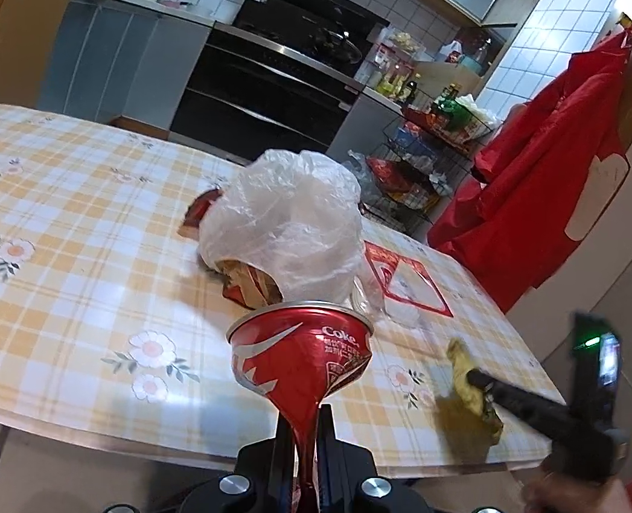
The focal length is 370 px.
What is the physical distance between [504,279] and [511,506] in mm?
798

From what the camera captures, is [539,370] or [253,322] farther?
[539,370]

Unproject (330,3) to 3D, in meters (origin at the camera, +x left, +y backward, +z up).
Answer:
(-0.110, -2.050, 1.696)

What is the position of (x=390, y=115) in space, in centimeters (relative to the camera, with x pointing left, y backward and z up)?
(-42.3, -200.3, 82.0)

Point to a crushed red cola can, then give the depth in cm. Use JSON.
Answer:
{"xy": [299, 350], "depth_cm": 11.3}

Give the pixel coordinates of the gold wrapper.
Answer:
(462, 399)

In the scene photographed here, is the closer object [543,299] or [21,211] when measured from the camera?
[21,211]

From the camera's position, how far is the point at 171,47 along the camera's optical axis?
172.7cm

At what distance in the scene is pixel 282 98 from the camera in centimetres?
197.2

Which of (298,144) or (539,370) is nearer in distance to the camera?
(539,370)

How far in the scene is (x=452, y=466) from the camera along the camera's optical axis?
1.030 feet

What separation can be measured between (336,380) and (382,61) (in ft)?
8.599

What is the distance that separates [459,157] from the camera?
5.094 ft

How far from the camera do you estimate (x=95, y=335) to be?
0.798 ft

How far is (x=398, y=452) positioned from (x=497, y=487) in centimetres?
106.6

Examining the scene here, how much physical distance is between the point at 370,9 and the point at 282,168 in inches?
97.86

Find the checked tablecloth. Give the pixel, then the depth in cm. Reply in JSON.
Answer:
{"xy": [4, 279], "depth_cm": 23.2}

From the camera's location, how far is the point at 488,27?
1844mm

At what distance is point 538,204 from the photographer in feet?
2.661

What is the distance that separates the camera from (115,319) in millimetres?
266
